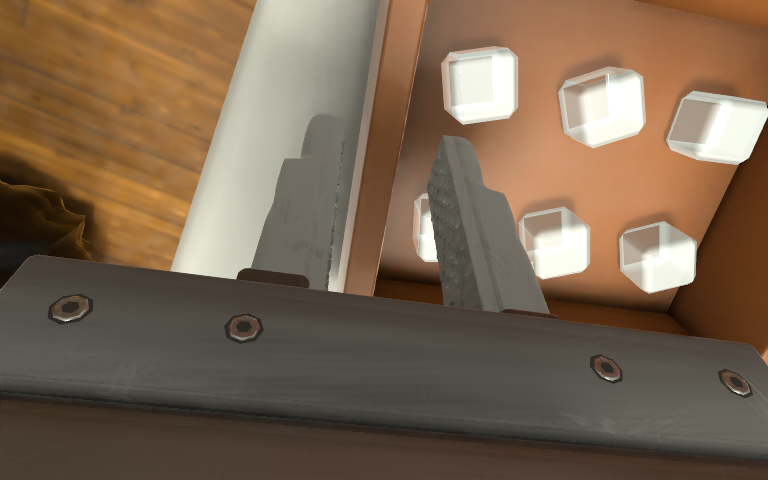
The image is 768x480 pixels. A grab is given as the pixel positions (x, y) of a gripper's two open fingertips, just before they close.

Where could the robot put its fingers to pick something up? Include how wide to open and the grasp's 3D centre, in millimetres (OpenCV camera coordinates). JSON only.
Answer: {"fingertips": [[416, 88], [530, 78]], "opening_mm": 49, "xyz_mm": [39, -67, 200]}

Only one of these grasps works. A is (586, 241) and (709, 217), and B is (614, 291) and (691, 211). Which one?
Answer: B

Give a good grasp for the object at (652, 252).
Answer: [[602, 287], [693, 208]]

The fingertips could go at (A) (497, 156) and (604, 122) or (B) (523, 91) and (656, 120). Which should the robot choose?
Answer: B

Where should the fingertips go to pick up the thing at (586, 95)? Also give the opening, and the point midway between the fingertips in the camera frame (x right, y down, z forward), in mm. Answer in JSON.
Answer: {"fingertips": [[537, 121], [648, 86]], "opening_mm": 50, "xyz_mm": [93, -60, 207]}

